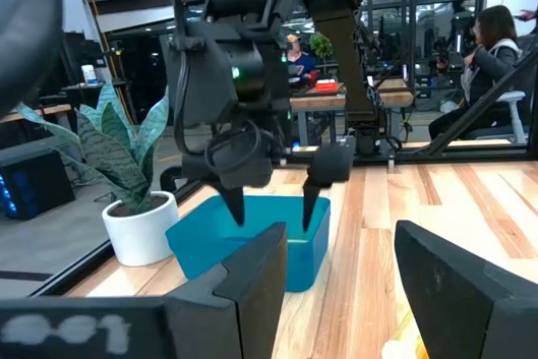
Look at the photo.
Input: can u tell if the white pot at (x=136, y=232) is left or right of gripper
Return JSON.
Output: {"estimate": "left"}
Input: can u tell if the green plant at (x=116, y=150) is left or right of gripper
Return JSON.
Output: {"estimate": "left"}
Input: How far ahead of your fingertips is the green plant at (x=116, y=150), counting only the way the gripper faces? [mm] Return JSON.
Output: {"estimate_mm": 280}
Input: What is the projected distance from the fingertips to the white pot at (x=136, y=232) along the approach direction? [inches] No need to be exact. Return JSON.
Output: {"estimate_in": 11}
